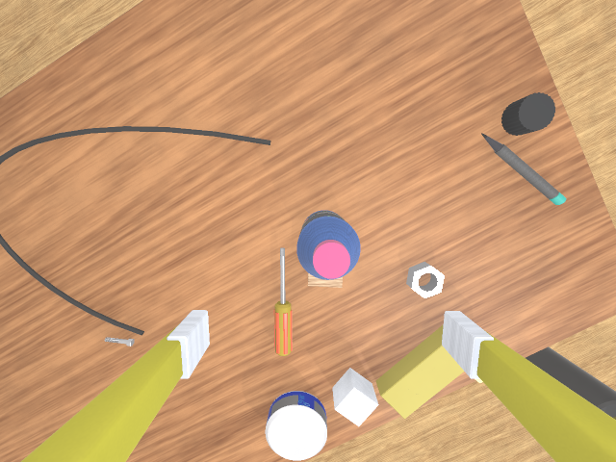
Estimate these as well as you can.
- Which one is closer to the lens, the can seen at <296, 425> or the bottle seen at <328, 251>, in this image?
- the bottle
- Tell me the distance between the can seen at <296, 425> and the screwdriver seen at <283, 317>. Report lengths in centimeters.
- 15.0 centimetres
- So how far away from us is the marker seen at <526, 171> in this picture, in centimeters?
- 33.3 centimetres
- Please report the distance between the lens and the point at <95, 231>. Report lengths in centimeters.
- 36.7 centimetres
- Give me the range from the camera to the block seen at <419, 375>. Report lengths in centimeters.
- 35.6 centimetres
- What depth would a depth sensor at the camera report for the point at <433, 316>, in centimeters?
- 37.5 centimetres
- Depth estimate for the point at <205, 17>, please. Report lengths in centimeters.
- 32.7 centimetres
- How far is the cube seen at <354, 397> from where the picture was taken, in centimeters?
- 35.0 centimetres
